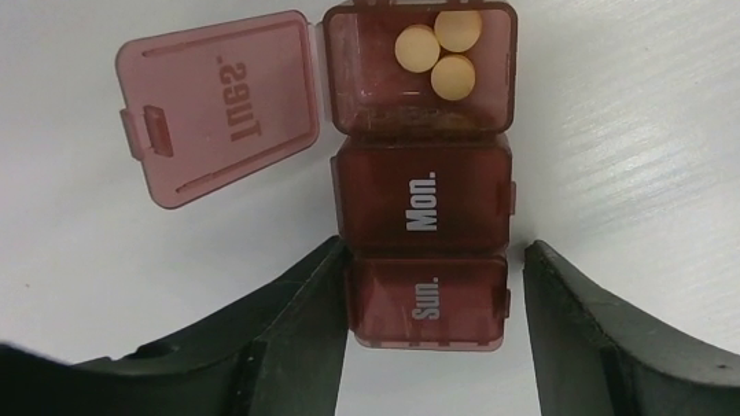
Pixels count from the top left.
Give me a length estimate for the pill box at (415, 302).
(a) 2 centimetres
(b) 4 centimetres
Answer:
(b) 4 centimetres
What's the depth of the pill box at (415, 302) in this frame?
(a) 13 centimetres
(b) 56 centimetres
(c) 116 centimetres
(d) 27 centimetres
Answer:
(a) 13 centimetres
